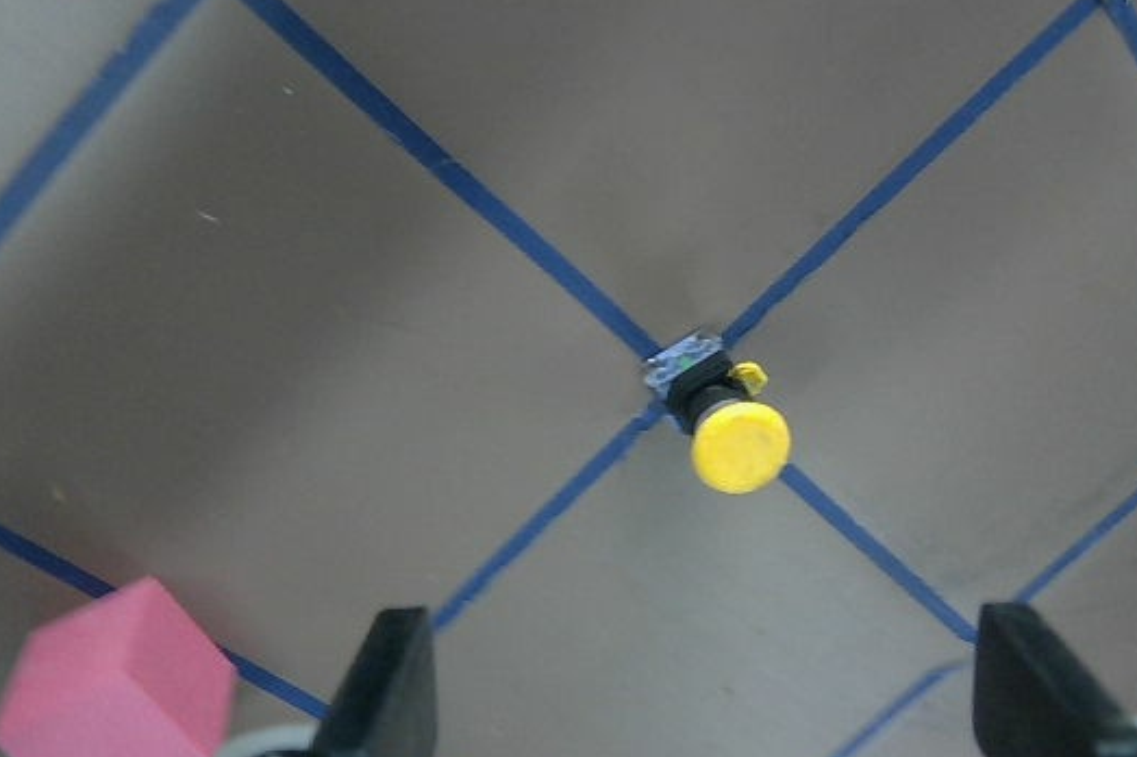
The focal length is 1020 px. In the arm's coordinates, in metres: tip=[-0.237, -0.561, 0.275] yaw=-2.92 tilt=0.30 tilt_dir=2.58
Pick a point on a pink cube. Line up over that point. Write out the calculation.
Pink cube: at (118, 697)
Where the gripper would land: (525, 218)
Gap right in the picture ≈ -0.171 m
Gap up in the picture ≈ -0.160 m
Picture right, in the arm's axes = (cos(yaw), sin(yaw)) = (cos(-2.92), sin(-2.92)) = (-0.976, -0.220)
Picture up, in the arm's axes = (-sin(yaw), cos(yaw)) = (0.220, -0.976)
Move = gap right * picture right + gap up * picture up = -0.171 * (-0.976, -0.220) + (-0.160) * (0.220, -0.976) = (0.132, 0.194) m
New position = tip + move = (-0.237, -0.561) + (0.132, 0.194) = (-0.105, -0.367) m
Distance to move = sqrt(0.132^2 + 0.194^2) = 0.235 m
Lined up to begin with (within 0.02 m)? 0.235 >= 0.02, so no
